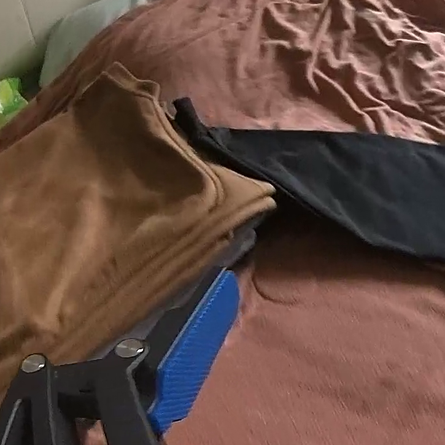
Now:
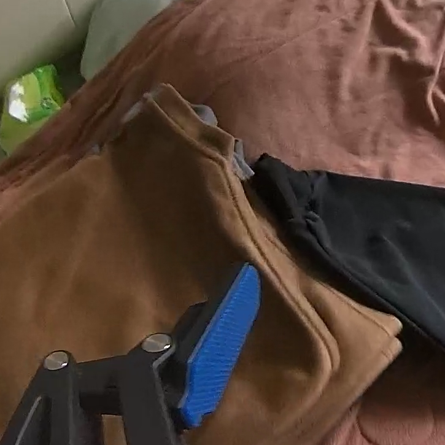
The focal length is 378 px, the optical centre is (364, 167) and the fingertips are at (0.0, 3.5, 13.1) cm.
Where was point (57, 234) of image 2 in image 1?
[30, 163]
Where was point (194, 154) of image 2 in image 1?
[133, 97]
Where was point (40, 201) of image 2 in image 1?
[15, 148]
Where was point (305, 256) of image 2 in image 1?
[207, 150]
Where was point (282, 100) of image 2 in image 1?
[194, 77]
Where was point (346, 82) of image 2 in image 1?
[242, 65]
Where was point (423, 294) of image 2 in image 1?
[305, 191]
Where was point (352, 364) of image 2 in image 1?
[233, 199]
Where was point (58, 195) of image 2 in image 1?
[31, 141]
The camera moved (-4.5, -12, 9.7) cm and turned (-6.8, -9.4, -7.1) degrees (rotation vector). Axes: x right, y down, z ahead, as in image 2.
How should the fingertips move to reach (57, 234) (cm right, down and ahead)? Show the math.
Same point in image 1: (30, 163)
Lens distortion: too large to triangulate
Estimated depth ≈ 19.6 cm
Right of the camera ≈ -21.4 cm
Down from the camera ≈ 4.7 cm
Offset = (right, down, depth) − fingertips = (-21.4, 4.7, 19.6) − (0.0, 3.5, 13.1) = (-21.4, 1.2, 6.5) cm
Would closing now pinch that exact spot? no
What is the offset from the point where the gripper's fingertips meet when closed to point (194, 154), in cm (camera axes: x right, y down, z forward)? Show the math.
Same point in image 1: (133, 97)
Lens distortion: too large to triangulate
Estimated depth ≈ 23.0 cm
Right of the camera ≈ -11.1 cm
Down from the camera ≈ -0.8 cm
Offset = (right, down, depth) − fingertips = (-11.1, -0.8, 23.0) − (0.0, 3.5, 13.1) = (-11.1, -4.3, 9.9) cm
Would closing now pinch that exact spot? no
